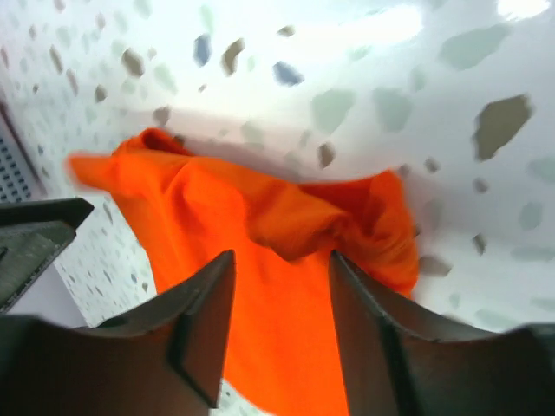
> Tell me which of pixel (303, 107) and pixel (523, 381) sits nearer to the lens.
Pixel (523, 381).
> Tell me which of pixel (352, 139) and pixel (411, 364) sits nearer to the lens.
Pixel (411, 364).
> Tell me which of pixel (257, 206) and pixel (479, 220) sits nearer to the lens.
Pixel (479, 220).
> How far does pixel (228, 224) lie from the point of view of this shot (inches)? Round it.
7 inches.
> If you stretched a string from pixel (523, 381) straight to pixel (352, 139), how long would it be (inches)? Round it.
5 inches.
> Now find how far pixel (479, 220) is from pixel (411, 364). Use inches. Round it.
4 inches.
